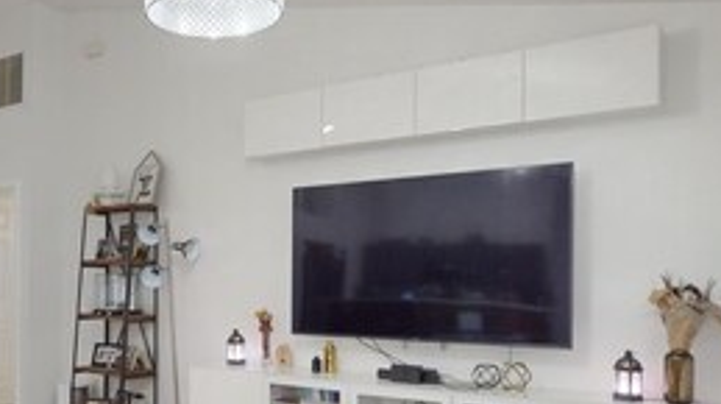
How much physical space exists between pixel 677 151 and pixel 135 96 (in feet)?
12.0

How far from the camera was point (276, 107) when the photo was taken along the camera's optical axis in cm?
516

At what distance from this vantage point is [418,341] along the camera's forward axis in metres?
4.66

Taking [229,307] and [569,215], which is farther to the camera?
[229,307]

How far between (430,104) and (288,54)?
3.74 ft

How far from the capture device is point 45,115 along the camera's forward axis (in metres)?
6.23

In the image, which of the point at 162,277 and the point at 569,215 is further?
the point at 162,277

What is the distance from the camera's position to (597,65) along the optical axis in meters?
4.31

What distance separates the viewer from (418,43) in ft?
16.1

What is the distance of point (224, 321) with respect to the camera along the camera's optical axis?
17.8 ft

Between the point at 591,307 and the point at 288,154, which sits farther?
the point at 288,154

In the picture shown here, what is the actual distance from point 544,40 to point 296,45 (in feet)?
5.03

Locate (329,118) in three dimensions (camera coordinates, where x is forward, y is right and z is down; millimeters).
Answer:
(4971, -218, -494)

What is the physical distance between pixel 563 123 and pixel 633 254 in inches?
29.5

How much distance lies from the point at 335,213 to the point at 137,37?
2.29 m

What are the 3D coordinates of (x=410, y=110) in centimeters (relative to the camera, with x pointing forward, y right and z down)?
(474, 24, -50)

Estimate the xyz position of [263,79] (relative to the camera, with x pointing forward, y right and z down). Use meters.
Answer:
(5.42, -0.68, -0.81)

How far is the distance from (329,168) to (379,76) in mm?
628

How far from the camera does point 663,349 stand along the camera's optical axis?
4.23 m

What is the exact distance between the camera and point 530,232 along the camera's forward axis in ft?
14.5

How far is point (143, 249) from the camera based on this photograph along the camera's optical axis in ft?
18.7
